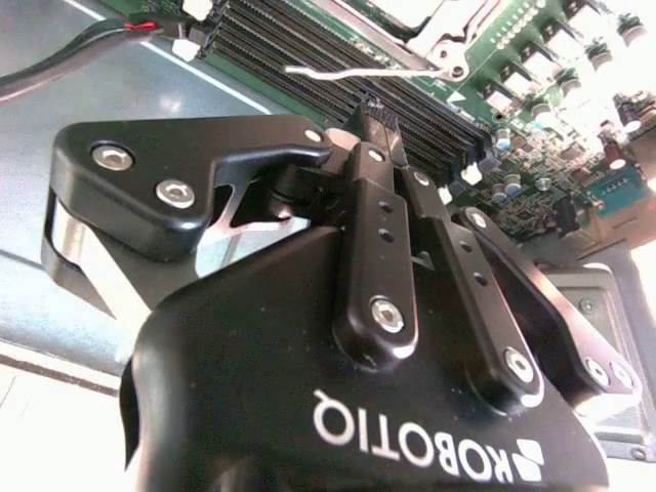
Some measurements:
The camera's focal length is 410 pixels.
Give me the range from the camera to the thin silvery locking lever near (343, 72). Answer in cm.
17.7cm.
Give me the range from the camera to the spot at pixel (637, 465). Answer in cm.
14.8cm.
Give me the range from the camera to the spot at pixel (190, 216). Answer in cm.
6.8cm.
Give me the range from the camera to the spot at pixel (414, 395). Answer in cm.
6.0cm.
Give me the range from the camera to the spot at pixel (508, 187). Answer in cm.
21.4cm.
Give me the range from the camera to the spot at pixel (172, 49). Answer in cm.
18.8cm.
